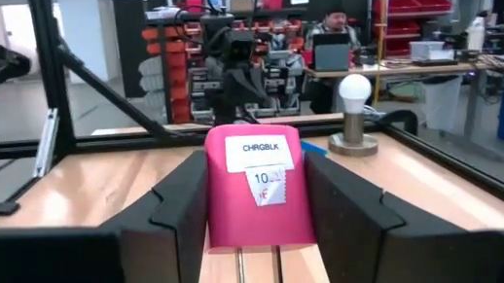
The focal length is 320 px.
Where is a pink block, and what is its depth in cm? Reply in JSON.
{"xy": [246, 225], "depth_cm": 8.9}
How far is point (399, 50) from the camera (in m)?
3.480
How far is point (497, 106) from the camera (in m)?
2.810
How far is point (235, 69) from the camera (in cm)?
52.3
